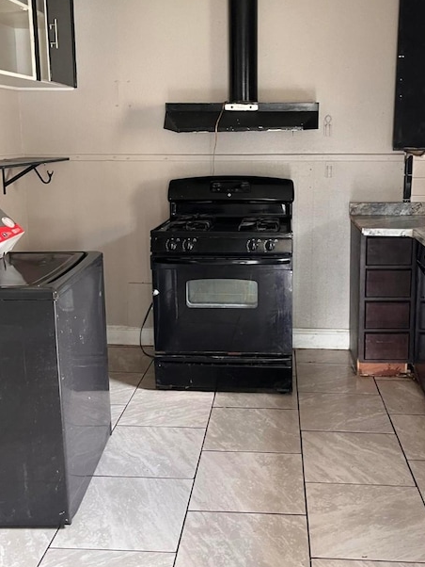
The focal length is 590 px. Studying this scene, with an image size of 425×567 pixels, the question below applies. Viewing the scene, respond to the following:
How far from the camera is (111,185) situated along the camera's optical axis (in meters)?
3.69

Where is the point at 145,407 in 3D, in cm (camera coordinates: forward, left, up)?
(308, 34, -63)

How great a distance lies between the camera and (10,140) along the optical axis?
3487mm

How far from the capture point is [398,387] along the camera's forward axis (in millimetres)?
3195

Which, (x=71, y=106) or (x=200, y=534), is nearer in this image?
(x=200, y=534)

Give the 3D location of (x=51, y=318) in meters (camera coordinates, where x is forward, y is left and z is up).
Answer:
(2.01, 0.54, -0.12)

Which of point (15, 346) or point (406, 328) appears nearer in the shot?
point (15, 346)

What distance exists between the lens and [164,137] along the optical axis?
3.57 metres

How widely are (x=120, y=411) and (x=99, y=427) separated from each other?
49 cm

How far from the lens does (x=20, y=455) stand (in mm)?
2126

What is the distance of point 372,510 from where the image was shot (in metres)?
2.21

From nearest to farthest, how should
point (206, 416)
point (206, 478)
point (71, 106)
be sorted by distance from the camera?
1. point (206, 478)
2. point (206, 416)
3. point (71, 106)

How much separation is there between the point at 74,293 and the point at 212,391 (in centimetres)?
128

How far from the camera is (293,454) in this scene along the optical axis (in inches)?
102

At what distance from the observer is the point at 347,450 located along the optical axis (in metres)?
2.61

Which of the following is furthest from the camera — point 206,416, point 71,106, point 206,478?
point 71,106

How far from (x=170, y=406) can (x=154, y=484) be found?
2.31 ft

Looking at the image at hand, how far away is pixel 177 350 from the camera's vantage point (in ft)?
10.5

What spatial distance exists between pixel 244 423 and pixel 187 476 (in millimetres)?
506

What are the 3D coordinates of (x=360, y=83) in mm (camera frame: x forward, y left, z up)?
(3381, -871, 1174)

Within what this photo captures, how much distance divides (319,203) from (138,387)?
1.51 metres

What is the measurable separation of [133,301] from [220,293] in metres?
0.90

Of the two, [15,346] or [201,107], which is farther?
[201,107]
